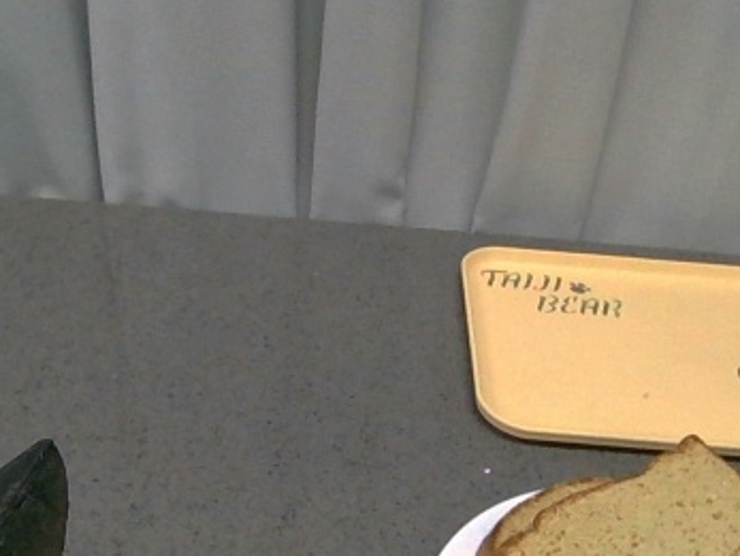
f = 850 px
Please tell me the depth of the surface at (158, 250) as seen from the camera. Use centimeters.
70.6 cm

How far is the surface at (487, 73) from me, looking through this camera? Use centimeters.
68.4 cm

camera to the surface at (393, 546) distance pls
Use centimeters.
44.5 cm

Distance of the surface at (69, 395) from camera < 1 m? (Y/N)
Y

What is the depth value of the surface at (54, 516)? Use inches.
3.7 in

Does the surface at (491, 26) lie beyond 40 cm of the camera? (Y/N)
Y

